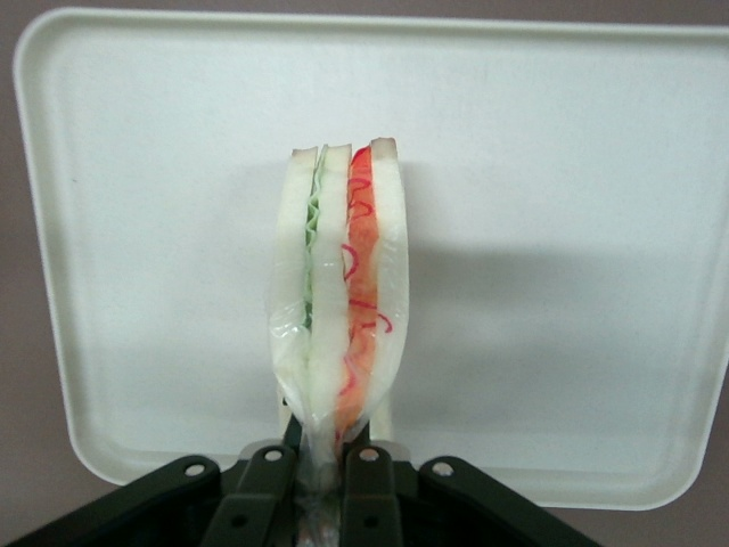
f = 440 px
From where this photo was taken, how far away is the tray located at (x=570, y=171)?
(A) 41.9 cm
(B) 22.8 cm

(B)

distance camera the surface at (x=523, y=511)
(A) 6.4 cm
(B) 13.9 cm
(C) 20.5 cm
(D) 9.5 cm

(D)

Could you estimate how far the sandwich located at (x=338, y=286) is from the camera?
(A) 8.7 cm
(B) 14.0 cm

(B)

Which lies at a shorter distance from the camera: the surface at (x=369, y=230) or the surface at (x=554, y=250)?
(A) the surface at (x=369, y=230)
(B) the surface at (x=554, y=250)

(A)

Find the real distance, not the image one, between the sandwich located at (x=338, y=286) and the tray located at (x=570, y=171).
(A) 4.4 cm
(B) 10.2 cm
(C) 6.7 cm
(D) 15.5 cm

(D)

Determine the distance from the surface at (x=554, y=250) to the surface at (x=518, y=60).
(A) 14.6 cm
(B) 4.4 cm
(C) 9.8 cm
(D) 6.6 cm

(C)

